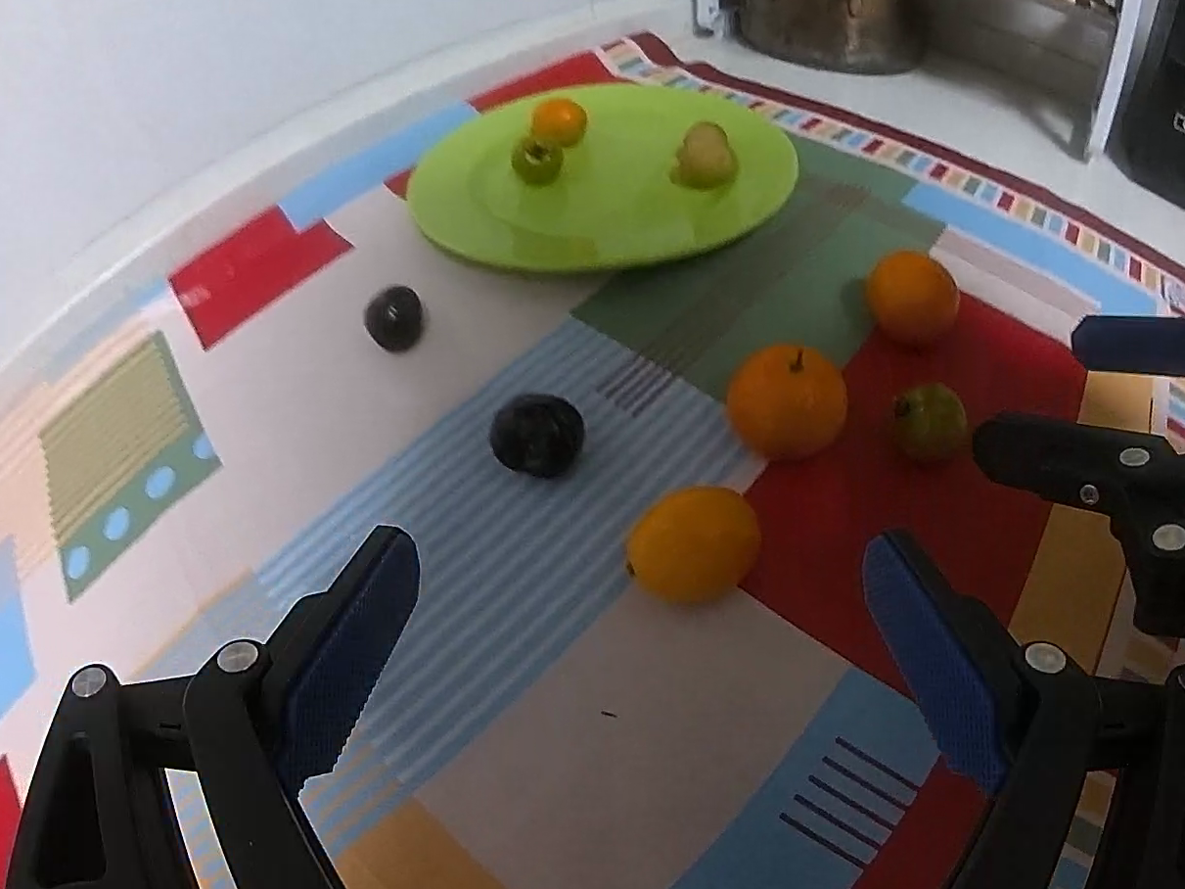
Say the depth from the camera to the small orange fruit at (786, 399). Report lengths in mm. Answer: 183
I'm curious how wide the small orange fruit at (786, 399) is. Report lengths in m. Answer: 0.040
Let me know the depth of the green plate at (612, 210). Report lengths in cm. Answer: 31.0
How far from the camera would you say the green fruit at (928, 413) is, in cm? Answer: 18.6
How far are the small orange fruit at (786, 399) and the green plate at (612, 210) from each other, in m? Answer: 0.168
